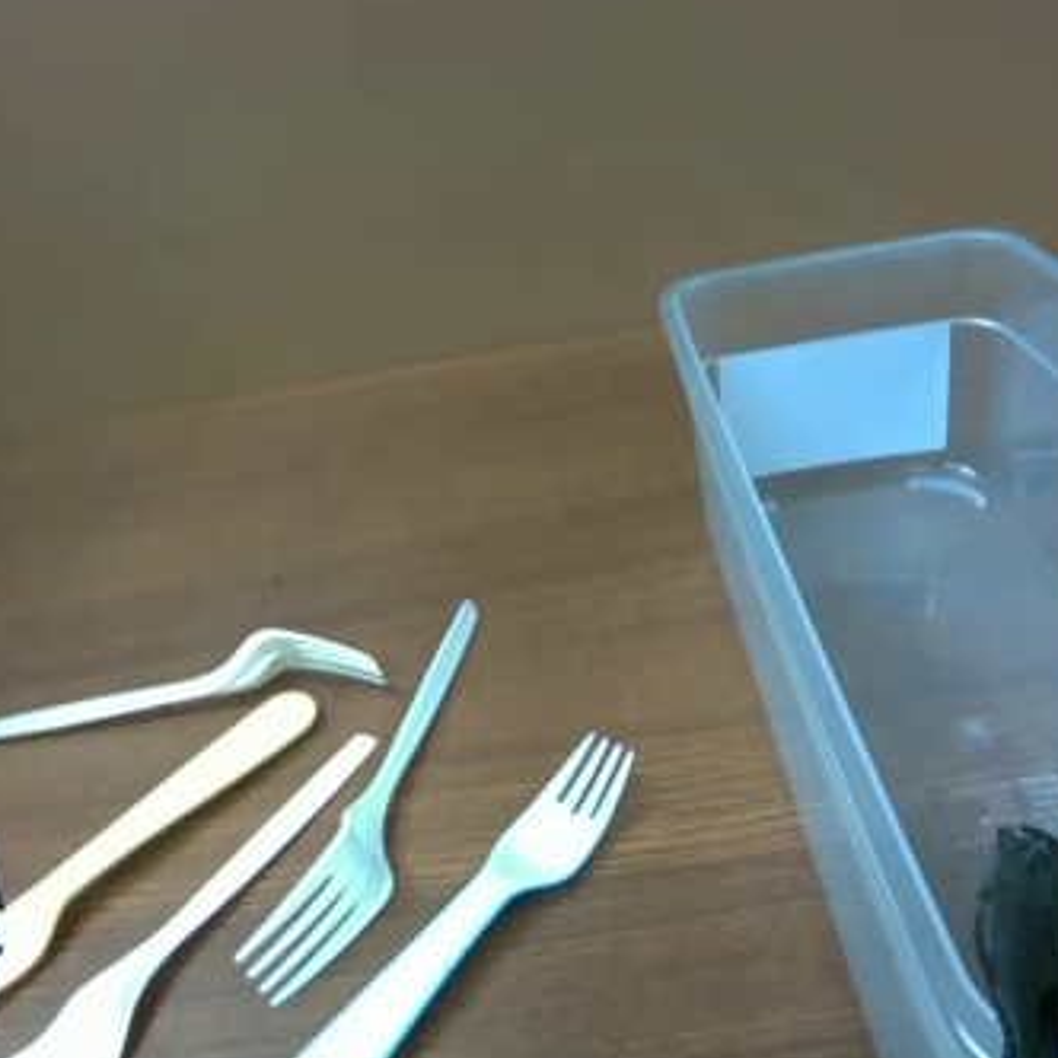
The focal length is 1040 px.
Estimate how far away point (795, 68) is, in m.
0.53
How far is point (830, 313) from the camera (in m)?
0.39
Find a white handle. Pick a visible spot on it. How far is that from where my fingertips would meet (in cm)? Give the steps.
Where the fingertips would meet: pixel (482, 879), depth ≈ 9.5 cm
White handle: pixel (269, 731), depth ≈ 36.6 cm
Forward = object depth − fingertip depth = 36.6 − 9.5 = 27.1 cm
Right of the fingertips ≈ -7.8 cm
Down from the fingertips ≈ 4.3 cm
Straight-line distance = √(forward² + right² + down²) = √(27.1² + (-7.8)² + 4.3²) = 28.5 cm
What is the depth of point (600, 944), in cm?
27.4
